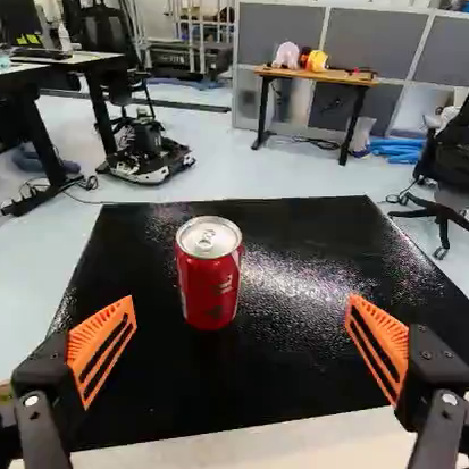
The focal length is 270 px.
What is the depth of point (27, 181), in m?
2.07
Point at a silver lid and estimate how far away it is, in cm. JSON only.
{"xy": [208, 237], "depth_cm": 23.1}
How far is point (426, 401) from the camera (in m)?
0.11
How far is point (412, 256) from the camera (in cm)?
37.9
